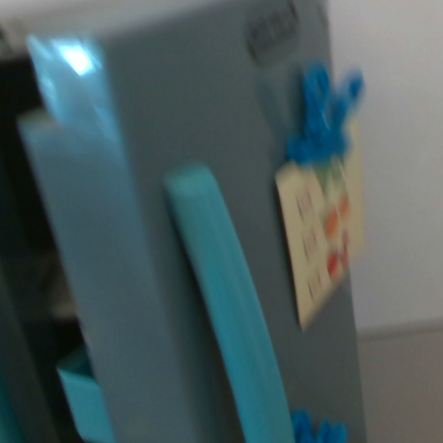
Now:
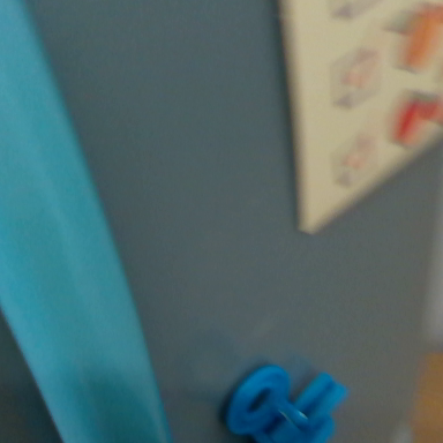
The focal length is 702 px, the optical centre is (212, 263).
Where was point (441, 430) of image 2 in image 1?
out of view
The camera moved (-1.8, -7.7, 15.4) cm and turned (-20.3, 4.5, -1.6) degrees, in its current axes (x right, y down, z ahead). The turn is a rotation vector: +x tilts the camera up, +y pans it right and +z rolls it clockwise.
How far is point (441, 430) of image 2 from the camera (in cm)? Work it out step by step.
In image 1: out of view, so can't triangulate
Estimated depth ≈ 45.5 cm
